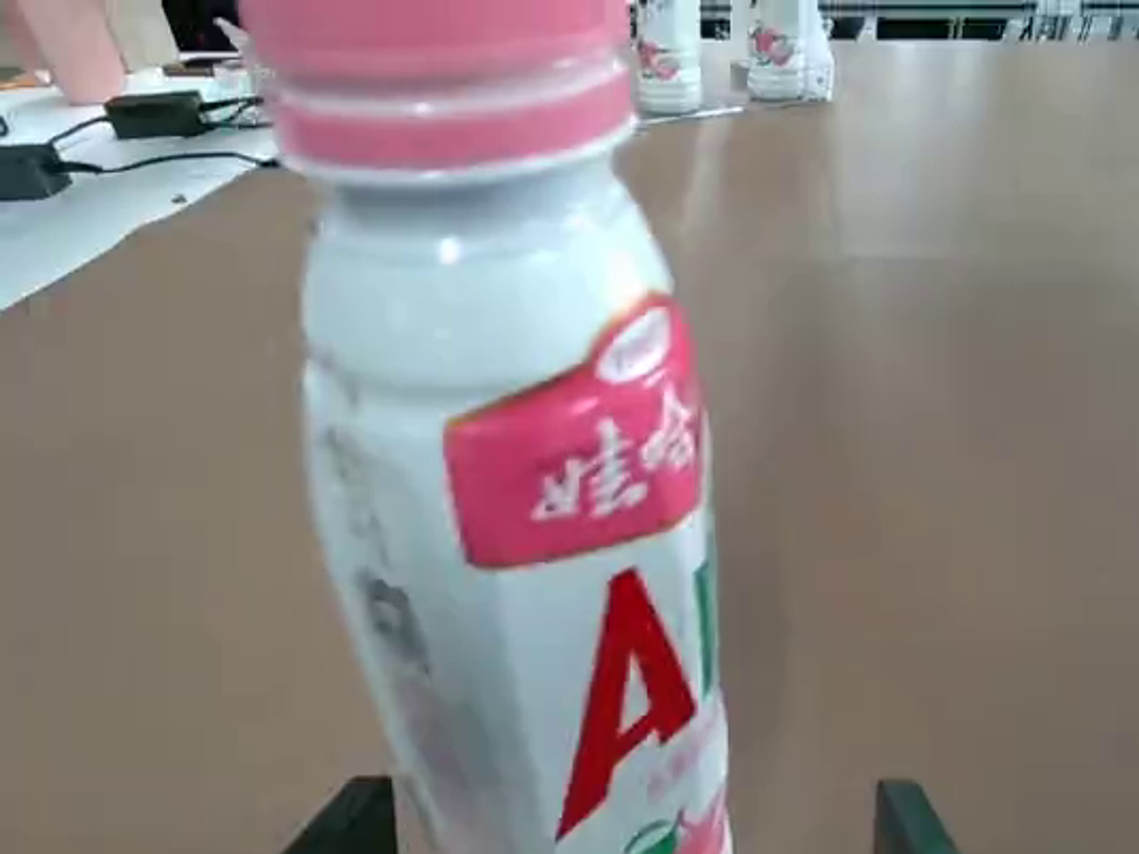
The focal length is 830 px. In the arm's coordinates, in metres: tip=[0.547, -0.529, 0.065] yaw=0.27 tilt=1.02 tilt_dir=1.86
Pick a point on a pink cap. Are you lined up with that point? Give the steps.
Pink cap: at (390, 84)
Spot straight below the gripper: (641, 790)
Error right in the picture ≈ -0.013 m
Error up in the picture ≈ -0.007 m, ignoring height (the point only appears above the landing spot because of the viewpoint)
Picture right, in the arm's axes = (cos(yaw), sin(yaw)) = (cos(0.27), sin(0.27)) = (0.964, 0.267)
Picture up, in the arm's axes = (-sin(yaw), cos(yaw)) = (-0.267, 0.964)
Move = error right × picture right + error up × picture up = -0.013 × (0.964, 0.267) + (-0.007) × (-0.267, 0.964) = (-0.011, -0.010) m
New position = tip + move = (0.547, -0.529) + (-0.011, -0.010) = (0.536, -0.539) m
Length of the move = √((-0.011)² + (-0.010)²) = 0.015 m
Lined up (within 0.02 m)? 0.015 < 0.02, so yes
